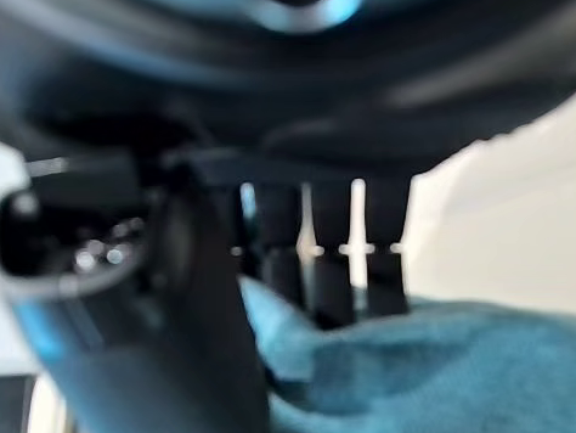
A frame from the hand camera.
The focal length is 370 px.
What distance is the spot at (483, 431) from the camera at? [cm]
Approximately 9.1 centimetres.

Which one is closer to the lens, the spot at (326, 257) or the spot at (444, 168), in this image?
The spot at (326, 257).

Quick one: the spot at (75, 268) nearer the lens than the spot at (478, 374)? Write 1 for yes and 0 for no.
1

